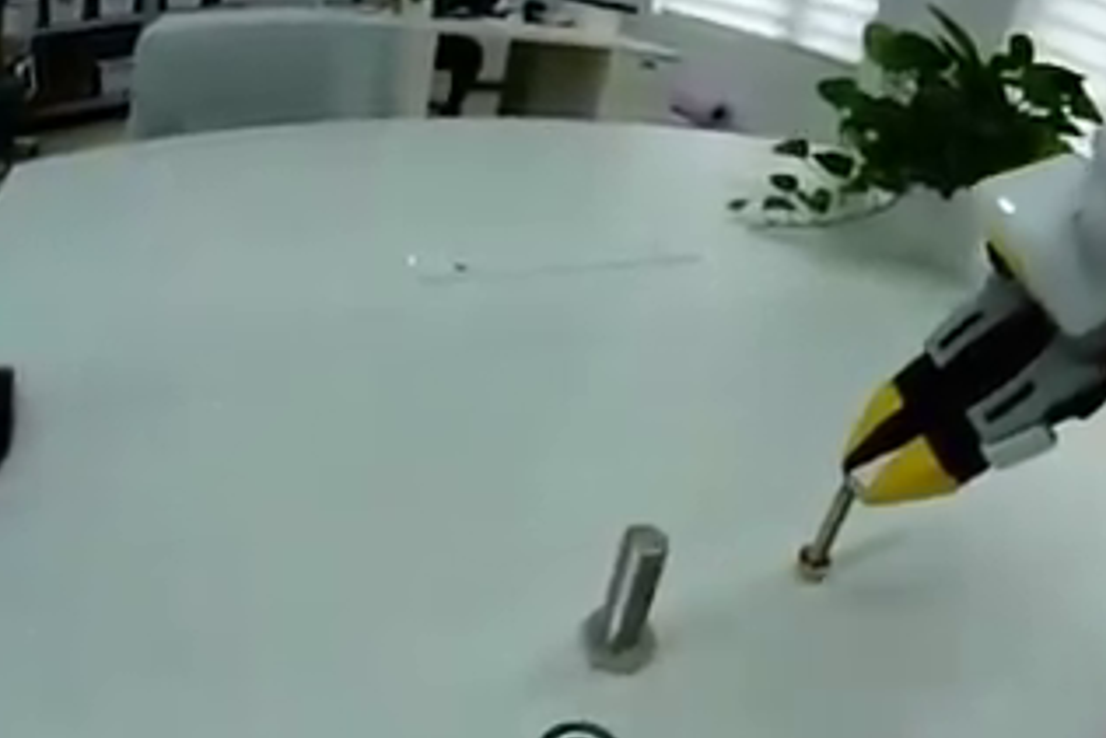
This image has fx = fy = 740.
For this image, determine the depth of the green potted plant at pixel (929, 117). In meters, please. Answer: 0.853 m.
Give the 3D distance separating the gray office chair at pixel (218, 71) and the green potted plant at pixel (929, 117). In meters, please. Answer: 1.046 m.
